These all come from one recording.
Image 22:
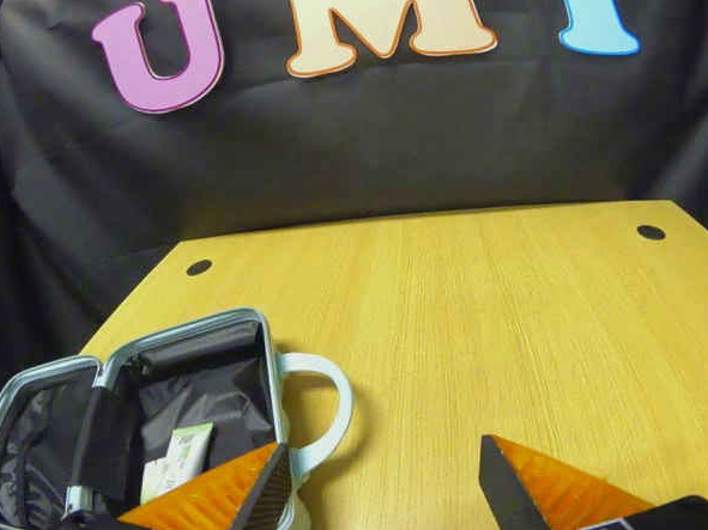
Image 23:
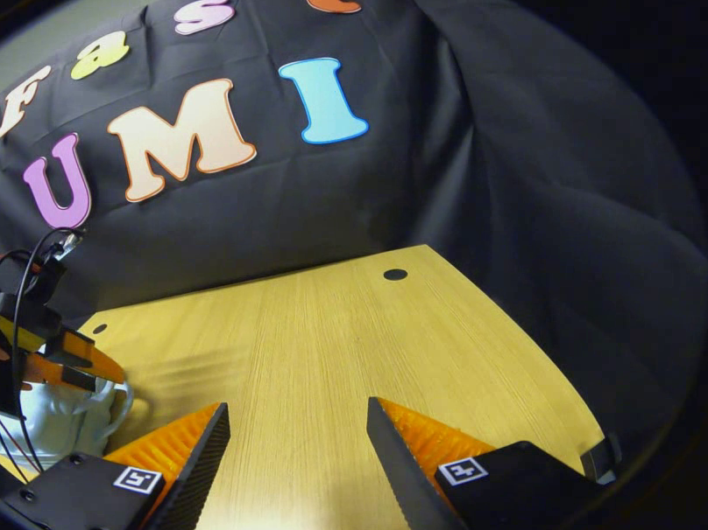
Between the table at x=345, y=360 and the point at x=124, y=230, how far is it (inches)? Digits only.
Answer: 27.7
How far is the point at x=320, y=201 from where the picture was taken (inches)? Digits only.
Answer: 27.8
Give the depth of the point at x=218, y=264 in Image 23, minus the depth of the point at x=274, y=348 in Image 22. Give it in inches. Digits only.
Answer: 11.4
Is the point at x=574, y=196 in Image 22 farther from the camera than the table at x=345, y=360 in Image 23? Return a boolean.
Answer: True
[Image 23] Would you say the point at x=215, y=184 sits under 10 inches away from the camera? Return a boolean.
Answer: False
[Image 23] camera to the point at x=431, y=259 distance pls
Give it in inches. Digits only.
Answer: 27.8
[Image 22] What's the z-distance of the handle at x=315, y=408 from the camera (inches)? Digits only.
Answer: 15.3
